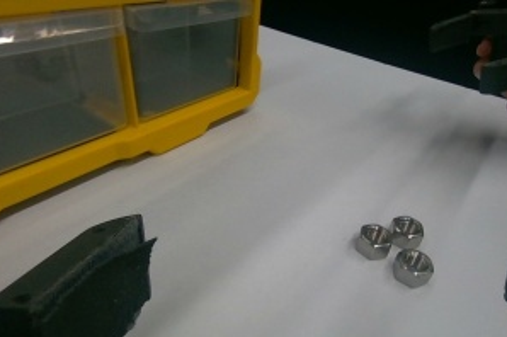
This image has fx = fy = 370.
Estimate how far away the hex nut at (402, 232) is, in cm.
25.9
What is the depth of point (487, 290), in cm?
23.2
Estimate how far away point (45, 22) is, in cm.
19.2
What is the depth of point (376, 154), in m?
0.345
